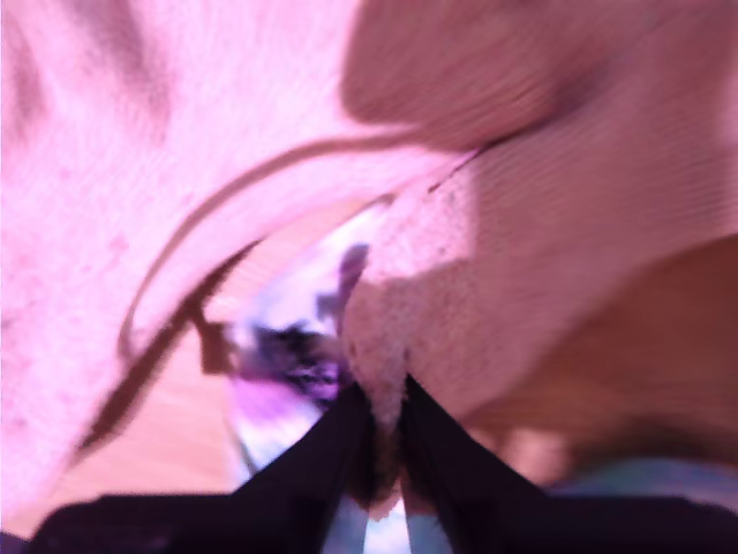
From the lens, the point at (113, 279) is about 14.9 centimeters away.
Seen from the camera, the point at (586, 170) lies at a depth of 15.2 centimeters.
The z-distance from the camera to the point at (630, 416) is 18.3 centimeters.
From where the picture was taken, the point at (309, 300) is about 15.5 centimeters away.
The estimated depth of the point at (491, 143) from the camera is 14.9 centimeters.
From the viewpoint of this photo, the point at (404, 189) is 15.0 centimeters away.
